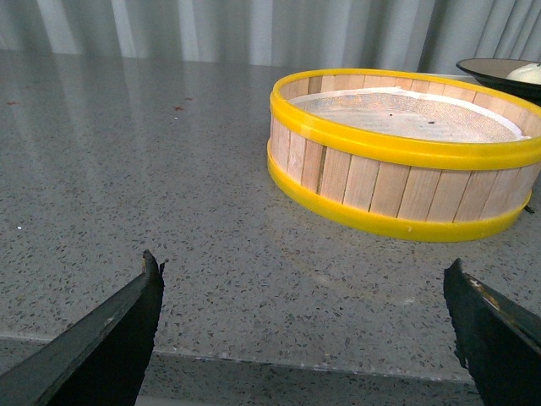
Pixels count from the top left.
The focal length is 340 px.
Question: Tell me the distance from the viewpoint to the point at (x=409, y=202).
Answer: The camera is 20.7 cm from the point at (x=409, y=202).

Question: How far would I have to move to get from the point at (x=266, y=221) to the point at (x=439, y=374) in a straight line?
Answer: I'd say 13.3 cm.

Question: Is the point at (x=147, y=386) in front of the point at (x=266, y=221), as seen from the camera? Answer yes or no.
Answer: Yes.

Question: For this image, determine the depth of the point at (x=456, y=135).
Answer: It's 32.0 cm away.

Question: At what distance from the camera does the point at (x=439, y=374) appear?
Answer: That's 14.2 cm.

